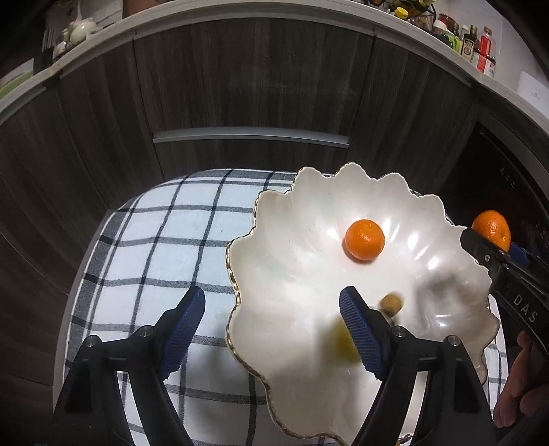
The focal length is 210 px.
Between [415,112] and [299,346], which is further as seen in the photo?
[415,112]

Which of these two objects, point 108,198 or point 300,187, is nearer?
point 300,187

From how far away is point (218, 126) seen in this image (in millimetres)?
514

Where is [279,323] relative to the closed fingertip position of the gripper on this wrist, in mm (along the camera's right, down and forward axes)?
(7, 41, 36)

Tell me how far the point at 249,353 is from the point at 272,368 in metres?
0.023

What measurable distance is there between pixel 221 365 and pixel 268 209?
146mm

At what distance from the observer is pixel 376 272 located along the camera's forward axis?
0.213 meters

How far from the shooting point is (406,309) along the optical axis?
0.608 feet

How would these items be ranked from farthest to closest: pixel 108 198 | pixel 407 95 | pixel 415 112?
1. pixel 108 198
2. pixel 415 112
3. pixel 407 95

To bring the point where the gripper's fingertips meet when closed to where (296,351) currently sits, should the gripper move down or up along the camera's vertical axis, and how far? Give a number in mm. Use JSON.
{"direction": "down", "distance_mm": 64}

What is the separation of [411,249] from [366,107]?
422mm

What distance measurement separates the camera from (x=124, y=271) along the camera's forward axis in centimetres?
19.5

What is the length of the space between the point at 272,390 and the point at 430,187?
0.835 metres

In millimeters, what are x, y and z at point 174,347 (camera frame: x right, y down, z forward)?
(-38, 45, 68)

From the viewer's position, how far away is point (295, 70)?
1.263ft

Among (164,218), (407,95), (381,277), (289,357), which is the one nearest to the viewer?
(289,357)

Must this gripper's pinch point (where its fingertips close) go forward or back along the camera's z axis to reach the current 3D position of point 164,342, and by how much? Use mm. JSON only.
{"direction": "back", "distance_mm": 67}

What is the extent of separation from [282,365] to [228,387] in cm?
5.7

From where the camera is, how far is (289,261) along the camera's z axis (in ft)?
0.677

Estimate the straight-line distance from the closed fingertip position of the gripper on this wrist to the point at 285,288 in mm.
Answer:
65

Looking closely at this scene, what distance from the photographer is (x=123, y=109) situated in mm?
426

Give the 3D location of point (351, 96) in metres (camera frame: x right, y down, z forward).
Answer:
(0.203, -0.349, 0.425)

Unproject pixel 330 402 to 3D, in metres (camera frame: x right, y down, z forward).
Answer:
(0.046, 0.134, 0.122)

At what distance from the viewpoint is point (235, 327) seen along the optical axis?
0.118 meters

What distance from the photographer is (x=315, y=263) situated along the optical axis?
0.217m

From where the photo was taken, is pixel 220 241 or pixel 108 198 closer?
pixel 220 241

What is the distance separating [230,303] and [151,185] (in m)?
0.675
